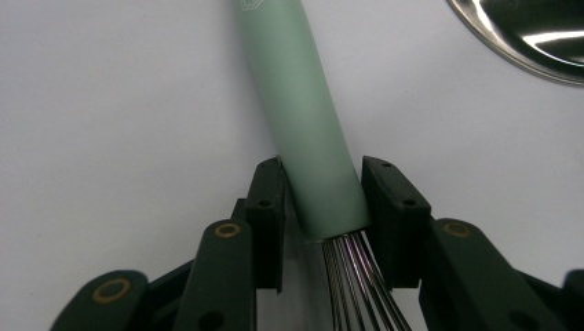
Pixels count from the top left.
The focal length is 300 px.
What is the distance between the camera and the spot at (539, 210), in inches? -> Approximately 5.0 in.
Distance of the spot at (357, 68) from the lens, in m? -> 0.128 m, roughly.
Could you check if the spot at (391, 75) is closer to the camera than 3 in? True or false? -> False
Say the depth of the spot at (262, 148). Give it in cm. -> The spot at (262, 148) sits about 11.6 cm away.
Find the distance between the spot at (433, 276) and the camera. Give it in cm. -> Roughly 6.5 cm from the viewpoint.
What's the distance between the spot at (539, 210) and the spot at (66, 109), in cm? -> About 19.4 cm apart.
